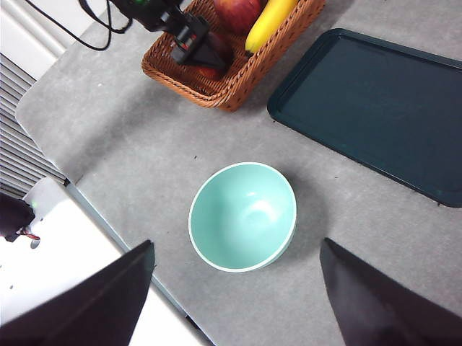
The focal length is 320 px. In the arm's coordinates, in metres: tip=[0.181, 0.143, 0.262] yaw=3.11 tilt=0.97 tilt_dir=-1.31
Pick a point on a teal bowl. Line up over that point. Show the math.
Teal bowl: pixel (242, 213)
Where the gripper would land: (333, 323)
Offset right in the picture ≈ -0.087 m
Offset up in the picture ≈ 0.122 m
Picture right, in the arm's axes = (cos(yaw), sin(yaw)) = (cos(3.11), sin(3.11)) = (-1.000, 0.032)
Picture up, in the arm's axes = (-sin(yaw), cos(yaw)) = (-0.032, -1.000)
Move = offset right · picture right + offset up · picture up = -0.087 · (-1.000, 0.032) + 0.122 · (-0.032, -1.000) = (0.083, -0.125) m
New position = tip + move = (0.181, 0.143) + (0.083, -0.125) = (0.264, 0.018) m
Distance to move = √(0.083² + (-0.125)²) = 0.150 m
Lined up to begin with (within 0.02 m)? 0.150 ≥ 0.02, so no
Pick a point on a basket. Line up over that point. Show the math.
Basket: pixel (225, 94)
Where the gripper would land: (333, 323)
Offset right in the picture ≈ -0.086 m
Offset up in the picture ≈ 0.261 m
Picture right, in the arm's axes = (cos(yaw), sin(yaw)) = (cos(3.11), sin(3.11)) = (-1.000, 0.032)
Picture up, in the arm's axes = (-sin(yaw), cos(yaw)) = (-0.032, -1.000)
Move = offset right · picture right + offset up · picture up = -0.086 · (-1.000, 0.032) + 0.261 · (-0.032, -1.000) = (0.078, -0.264) m
New position = tip + move = (0.181, 0.143) + (0.078, -0.264) = (0.259, -0.121) m
Distance to move = √(0.078² + (-0.264)²) = 0.275 m
Lined up to begin with (within 0.02 m)? 0.275 ≥ 0.02, so no
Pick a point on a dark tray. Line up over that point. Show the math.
Dark tray: pixel (377, 100)
Where the gripper would land: (333, 323)
Offset right in the picture ≈ 0.089 m
Offset up in the picture ≈ 0.242 m
Picture right, in the arm's axes = (cos(yaw), sin(yaw)) = (cos(3.11), sin(3.11)) = (-1.000, 0.032)
Picture up, in the arm's axes = (-sin(yaw), cos(yaw)) = (-0.032, -1.000)
Move = offset right · picture right + offset up · picture up = 0.089 · (-1.000, 0.032) + 0.242 · (-0.032, -1.000) = (-0.097, -0.239) m
New position = tip + move = (0.181, 0.143) + (-0.097, -0.239) = (0.084, -0.096) m
Distance to move = √((-0.097)² + (-0.239)²) = 0.258 m
Lined up to begin with (within 0.02 m)? 0.258 ≥ 0.02, so no
